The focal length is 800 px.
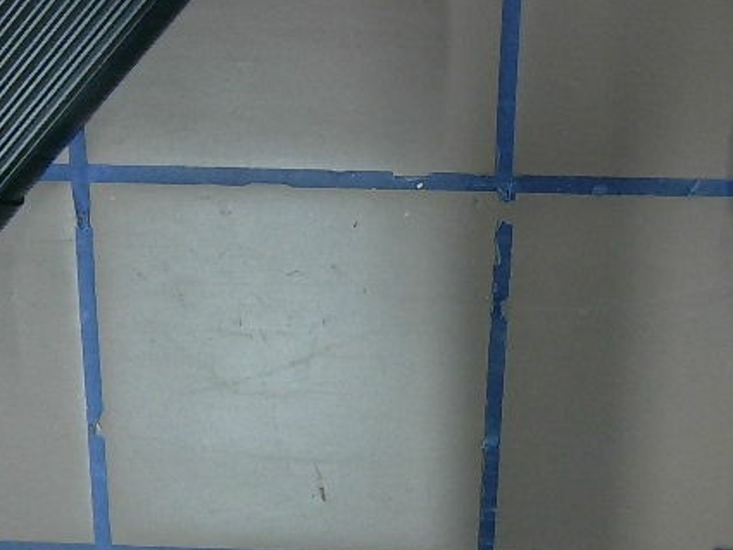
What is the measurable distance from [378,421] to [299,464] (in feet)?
0.185

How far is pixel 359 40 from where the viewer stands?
435mm

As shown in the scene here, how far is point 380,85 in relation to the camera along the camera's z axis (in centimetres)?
44.0

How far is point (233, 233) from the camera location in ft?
1.514

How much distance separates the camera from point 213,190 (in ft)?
1.498

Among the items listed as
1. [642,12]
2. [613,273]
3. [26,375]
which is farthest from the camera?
[26,375]

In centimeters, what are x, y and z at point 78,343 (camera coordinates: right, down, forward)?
(-17.1, 4.1, 48.1)

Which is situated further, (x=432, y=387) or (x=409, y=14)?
(x=432, y=387)

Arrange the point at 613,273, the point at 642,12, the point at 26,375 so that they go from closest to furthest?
the point at 642,12
the point at 613,273
the point at 26,375

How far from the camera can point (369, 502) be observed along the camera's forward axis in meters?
0.494

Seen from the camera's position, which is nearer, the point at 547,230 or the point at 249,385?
the point at 547,230

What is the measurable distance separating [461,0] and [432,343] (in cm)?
19.2

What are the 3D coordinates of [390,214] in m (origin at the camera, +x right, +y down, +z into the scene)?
(0.014, -0.034, 0.455)

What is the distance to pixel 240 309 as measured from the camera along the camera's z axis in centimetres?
47.1

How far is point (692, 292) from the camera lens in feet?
1.494

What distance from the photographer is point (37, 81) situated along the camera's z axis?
1.408 ft

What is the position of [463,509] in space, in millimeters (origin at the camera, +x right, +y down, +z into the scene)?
(60, 146, 492)

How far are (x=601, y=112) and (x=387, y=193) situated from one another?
12.6cm

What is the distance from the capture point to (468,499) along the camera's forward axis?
19.31 inches

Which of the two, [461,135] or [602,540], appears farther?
[602,540]

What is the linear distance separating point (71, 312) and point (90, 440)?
0.081m

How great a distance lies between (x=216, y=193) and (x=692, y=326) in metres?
0.285

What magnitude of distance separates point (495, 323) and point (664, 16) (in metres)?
0.191
